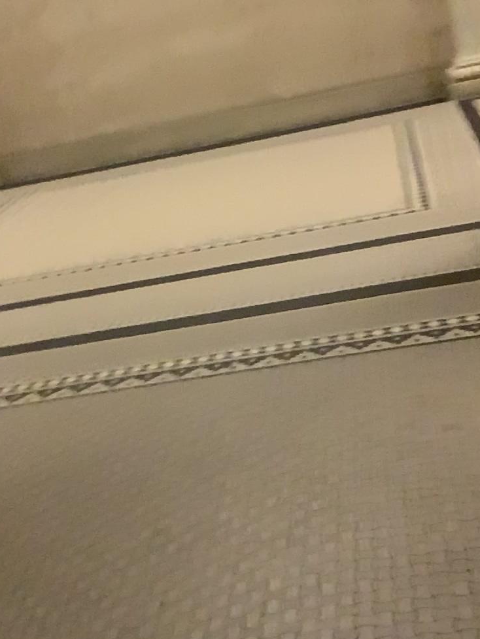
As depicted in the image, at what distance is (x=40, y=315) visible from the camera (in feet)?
15.1

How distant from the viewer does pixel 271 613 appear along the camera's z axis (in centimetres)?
225

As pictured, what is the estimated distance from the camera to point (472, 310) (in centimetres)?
360

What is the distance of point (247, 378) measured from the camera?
3478 millimetres

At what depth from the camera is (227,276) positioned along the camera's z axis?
15.0 feet

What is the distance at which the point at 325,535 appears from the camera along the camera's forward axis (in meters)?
2.49

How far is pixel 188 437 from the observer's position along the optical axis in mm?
3155

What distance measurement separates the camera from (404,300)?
3860 mm

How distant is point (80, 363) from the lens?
3958mm
